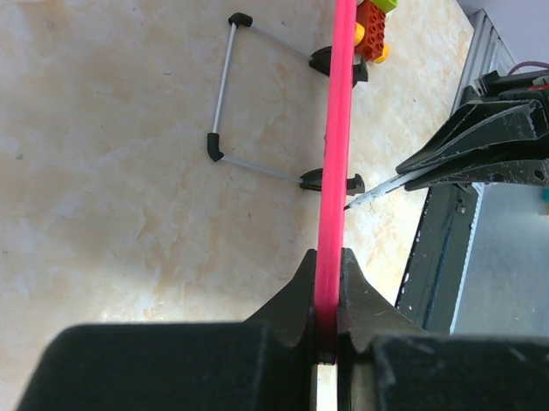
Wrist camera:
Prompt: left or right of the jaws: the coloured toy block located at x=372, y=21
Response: right

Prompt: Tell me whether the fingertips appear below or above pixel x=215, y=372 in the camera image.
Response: above

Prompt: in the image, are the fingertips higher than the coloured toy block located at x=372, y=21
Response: nope

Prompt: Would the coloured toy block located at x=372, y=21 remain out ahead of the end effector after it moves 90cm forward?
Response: nope

